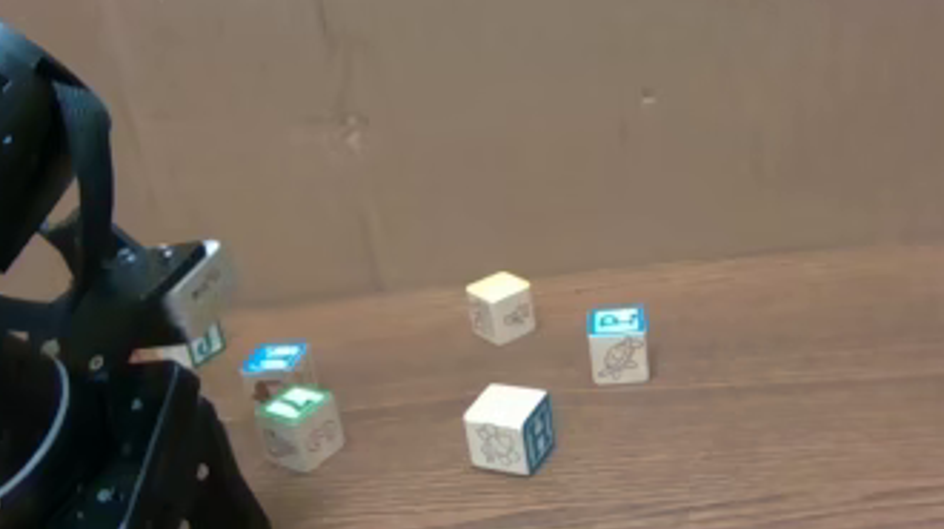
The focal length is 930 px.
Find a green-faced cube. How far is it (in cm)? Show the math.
Location: (298, 416)
Opposite edges: (287, 391), (313, 467)
Apparent size = √((313 - 287)² + (467 - 391)²) = 80 px
Actual size ≈ 4.0 cm
Depth = focal length · actual size / apparent size = 930 · 4.0 / 80 = 46.5 cm
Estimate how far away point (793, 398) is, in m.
0.459
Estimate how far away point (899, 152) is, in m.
0.571
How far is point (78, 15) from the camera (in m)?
0.589
